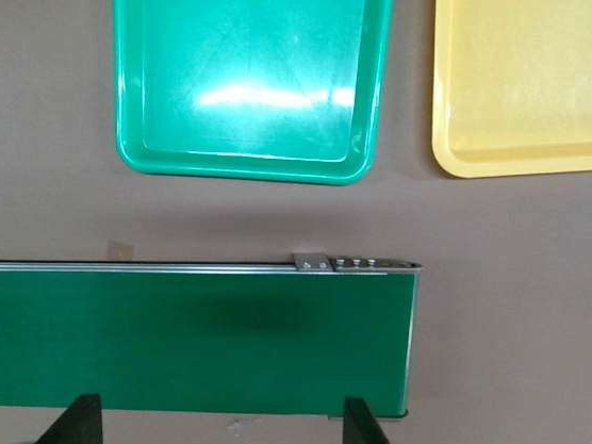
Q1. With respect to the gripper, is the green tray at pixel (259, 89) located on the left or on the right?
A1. right

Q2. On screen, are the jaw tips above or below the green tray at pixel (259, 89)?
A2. below

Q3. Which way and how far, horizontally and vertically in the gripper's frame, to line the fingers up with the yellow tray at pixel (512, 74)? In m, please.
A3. 0.260 m to the right; 0.207 m up

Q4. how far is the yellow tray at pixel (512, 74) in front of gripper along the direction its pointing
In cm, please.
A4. around 24.9 cm

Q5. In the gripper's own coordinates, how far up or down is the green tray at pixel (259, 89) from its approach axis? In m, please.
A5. 0.196 m up

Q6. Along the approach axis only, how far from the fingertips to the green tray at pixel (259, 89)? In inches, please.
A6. around 10.5 in

